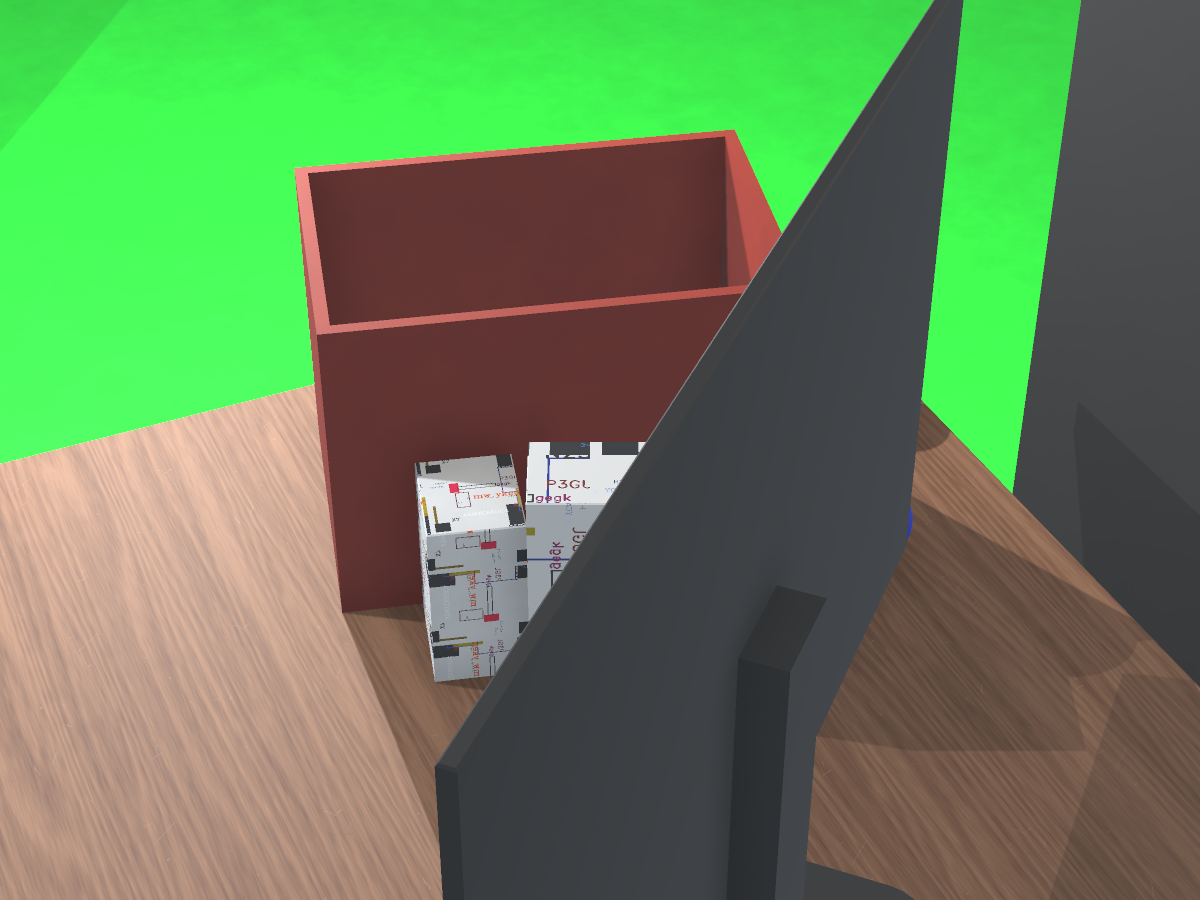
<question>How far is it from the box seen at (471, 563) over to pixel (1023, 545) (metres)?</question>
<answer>0.4</answer>
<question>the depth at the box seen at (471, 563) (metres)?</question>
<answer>1.4</answer>
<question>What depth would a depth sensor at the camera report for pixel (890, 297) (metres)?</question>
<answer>1.2</answer>
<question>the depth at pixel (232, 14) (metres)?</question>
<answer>3.6</answer>
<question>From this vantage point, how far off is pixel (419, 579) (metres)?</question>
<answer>1.5</answer>
